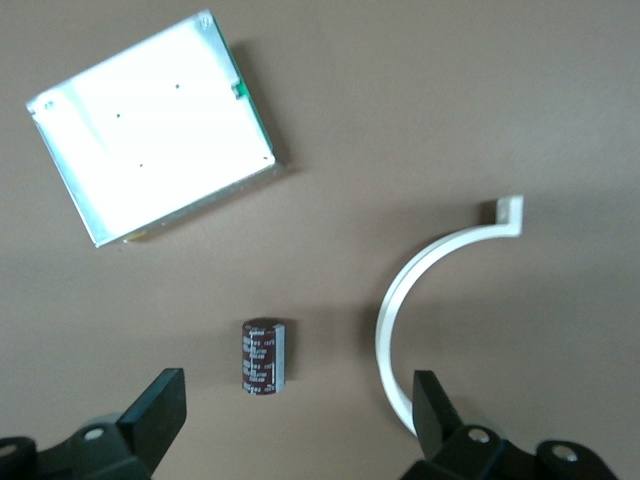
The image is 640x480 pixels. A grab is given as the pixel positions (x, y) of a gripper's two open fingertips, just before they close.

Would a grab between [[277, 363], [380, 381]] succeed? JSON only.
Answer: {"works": false, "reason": "finger_hits_object"}

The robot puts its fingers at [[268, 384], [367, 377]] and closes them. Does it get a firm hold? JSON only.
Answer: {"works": false, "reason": "finger_hits_object"}

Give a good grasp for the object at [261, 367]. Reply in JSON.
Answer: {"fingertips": [[234, 348], [302, 351]]}

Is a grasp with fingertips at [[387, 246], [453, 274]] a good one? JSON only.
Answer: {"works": true}

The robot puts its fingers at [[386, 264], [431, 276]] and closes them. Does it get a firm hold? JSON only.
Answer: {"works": true}

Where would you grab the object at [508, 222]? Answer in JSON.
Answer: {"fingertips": [[379, 270], [419, 291]]}

